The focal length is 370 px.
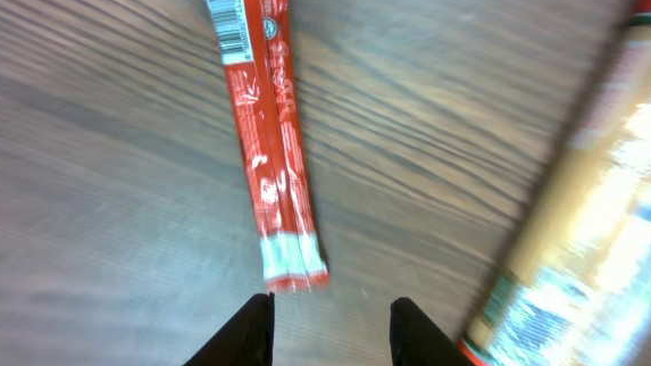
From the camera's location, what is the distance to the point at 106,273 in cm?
19.5

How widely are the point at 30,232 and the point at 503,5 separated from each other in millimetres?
251

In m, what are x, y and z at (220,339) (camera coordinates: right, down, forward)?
(-0.020, 0.029, 0.070)

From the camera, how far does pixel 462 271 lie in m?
0.206

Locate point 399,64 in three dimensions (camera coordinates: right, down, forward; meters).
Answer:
(0.034, -0.055, 0.168)

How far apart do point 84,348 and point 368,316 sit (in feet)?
0.529

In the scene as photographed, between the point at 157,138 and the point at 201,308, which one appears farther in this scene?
the point at 201,308

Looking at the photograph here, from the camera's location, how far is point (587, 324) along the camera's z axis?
17.9 centimetres

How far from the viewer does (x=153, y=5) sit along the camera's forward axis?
0.155 metres

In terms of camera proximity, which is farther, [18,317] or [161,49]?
[18,317]

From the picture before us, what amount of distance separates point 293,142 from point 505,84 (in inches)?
4.12

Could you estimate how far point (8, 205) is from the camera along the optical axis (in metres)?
0.180

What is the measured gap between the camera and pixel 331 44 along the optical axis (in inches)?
6.45

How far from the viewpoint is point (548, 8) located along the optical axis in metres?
0.163

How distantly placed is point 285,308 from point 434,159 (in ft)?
0.378

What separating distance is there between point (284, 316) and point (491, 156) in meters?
0.142

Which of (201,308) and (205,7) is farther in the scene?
(201,308)

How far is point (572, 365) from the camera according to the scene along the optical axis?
187mm

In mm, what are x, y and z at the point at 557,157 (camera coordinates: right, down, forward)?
(120, -13, 186)

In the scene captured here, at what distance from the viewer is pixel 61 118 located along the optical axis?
16.9 centimetres
